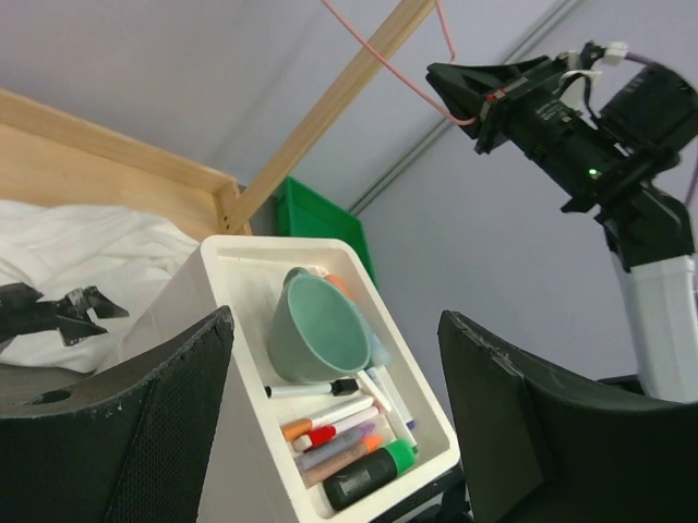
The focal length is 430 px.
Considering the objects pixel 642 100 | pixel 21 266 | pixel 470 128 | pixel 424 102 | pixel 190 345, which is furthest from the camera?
pixel 424 102

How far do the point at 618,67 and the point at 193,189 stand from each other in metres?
0.87

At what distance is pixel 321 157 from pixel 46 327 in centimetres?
69.9

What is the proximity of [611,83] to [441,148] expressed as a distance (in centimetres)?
38.3

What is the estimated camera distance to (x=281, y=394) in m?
0.34

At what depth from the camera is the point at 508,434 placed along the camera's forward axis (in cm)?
8.9

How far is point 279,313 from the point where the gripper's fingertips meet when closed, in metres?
0.20

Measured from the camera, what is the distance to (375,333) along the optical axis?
466 mm

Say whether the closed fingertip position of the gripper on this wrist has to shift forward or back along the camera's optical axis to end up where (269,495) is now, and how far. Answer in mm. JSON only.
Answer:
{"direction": "forward", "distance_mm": 149}

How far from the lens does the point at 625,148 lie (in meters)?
0.37

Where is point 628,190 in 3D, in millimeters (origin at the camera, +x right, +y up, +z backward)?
(245, 65, -373)

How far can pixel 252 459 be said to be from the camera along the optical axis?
310mm

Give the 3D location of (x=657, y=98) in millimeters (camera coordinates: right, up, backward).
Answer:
(251, 135, -345)

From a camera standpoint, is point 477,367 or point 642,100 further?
point 642,100

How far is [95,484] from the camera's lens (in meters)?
0.07

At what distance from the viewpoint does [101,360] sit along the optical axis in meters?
0.48

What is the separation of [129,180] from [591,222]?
2.846ft

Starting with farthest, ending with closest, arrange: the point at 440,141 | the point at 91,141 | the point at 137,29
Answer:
the point at 440,141 > the point at 91,141 > the point at 137,29

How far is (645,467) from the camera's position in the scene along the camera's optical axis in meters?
0.05

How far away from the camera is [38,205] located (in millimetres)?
574

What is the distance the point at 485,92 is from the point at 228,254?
29.8 cm

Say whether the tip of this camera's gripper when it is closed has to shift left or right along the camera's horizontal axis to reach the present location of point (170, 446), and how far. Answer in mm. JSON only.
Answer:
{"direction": "left", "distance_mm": 36}

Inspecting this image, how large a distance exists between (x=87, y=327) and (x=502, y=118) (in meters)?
0.51

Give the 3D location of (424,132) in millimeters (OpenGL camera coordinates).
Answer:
(191, 337, -1094)

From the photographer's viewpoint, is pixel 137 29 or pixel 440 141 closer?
pixel 137 29

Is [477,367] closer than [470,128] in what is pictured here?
Yes

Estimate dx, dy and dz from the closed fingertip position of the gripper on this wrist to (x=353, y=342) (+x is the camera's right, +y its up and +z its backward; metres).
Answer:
(0.007, -0.051, -0.225)
